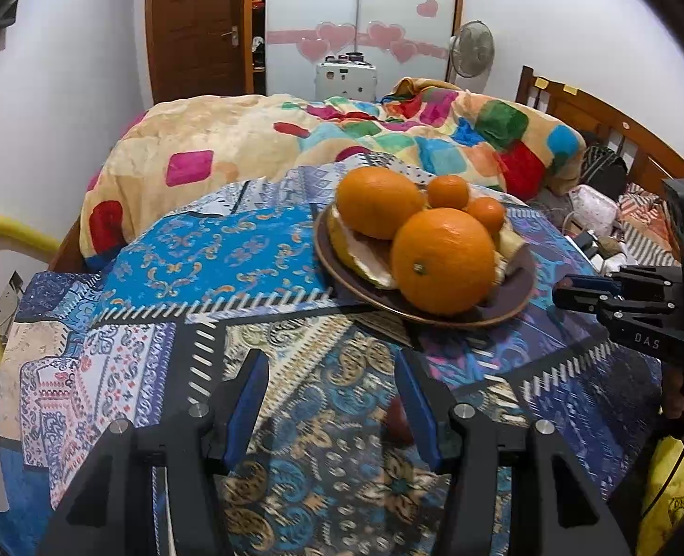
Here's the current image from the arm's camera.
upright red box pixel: can't see any upright red box
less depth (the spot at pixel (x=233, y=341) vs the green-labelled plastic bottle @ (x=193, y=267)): no green-labelled plastic bottle visible
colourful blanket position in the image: (x=248, y=136)
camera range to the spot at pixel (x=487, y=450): 6 cm
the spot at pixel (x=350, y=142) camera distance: 45 cm
